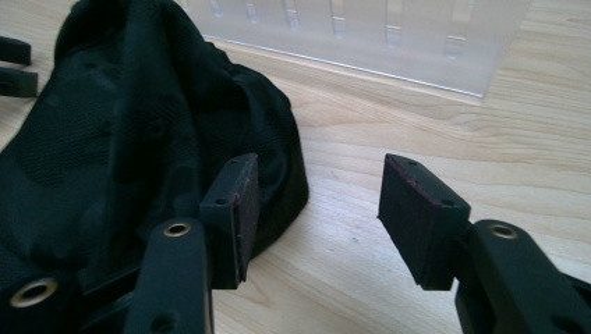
Along the viewing direction, how far away is pixel (106, 110)? around 14.1 centimetres
What distance is pixel (321, 28) from the camera at? around 22.3 centimetres
what depth is pixel (308, 199) at around 17.8 centimetres
Is pixel (368, 198) farther from the camera than pixel (276, 163), or is it the other way around? pixel (368, 198)
From where this photo was taken, how far away is pixel (99, 156)? around 13.8 centimetres
